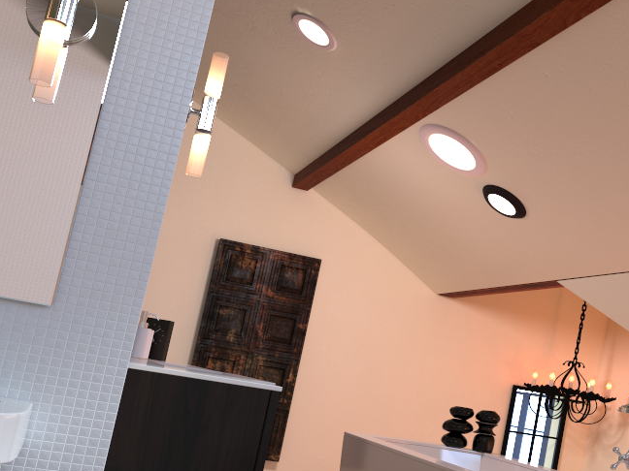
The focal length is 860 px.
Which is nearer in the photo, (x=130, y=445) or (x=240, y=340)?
(x=130, y=445)

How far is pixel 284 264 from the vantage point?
5.36m

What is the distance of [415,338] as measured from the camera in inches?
220

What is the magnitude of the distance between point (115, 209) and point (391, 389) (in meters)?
3.98

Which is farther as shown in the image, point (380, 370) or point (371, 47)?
point (380, 370)

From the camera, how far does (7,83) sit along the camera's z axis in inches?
68.8

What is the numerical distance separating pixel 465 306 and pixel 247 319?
4.90ft

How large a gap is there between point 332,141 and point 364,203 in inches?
24.8

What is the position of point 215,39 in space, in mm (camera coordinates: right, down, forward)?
(-486, -967, 4416)

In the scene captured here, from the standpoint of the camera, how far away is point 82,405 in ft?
5.63

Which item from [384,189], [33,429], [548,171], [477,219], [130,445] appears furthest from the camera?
[384,189]

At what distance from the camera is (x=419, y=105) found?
11.6ft

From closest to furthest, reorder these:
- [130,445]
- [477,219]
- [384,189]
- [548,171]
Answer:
[130,445] → [548,171] → [477,219] → [384,189]

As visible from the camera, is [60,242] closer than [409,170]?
Yes

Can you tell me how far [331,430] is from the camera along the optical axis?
5.39m

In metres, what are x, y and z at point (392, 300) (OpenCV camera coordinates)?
(0.51, 0.43, 5.58)

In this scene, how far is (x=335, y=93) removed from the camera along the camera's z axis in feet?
13.5

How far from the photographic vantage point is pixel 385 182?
468 cm

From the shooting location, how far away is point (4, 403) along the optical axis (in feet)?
5.15

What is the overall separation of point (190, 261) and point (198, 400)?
330cm

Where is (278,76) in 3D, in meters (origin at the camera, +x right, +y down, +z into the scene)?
(-0.17, -0.78, 4.35)

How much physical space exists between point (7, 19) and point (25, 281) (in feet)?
1.68

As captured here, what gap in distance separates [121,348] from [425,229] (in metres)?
3.30
